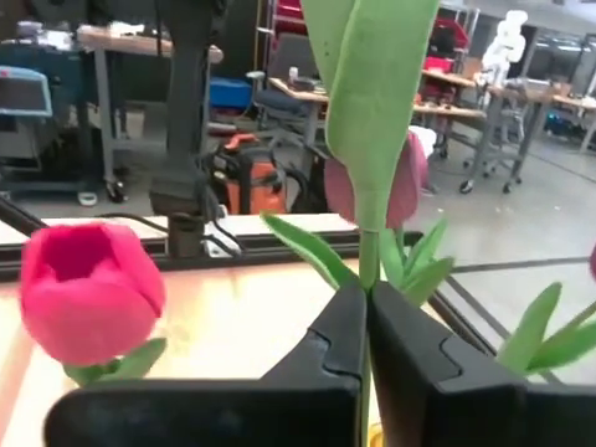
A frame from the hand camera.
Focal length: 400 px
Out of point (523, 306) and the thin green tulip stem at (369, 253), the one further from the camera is point (523, 306).
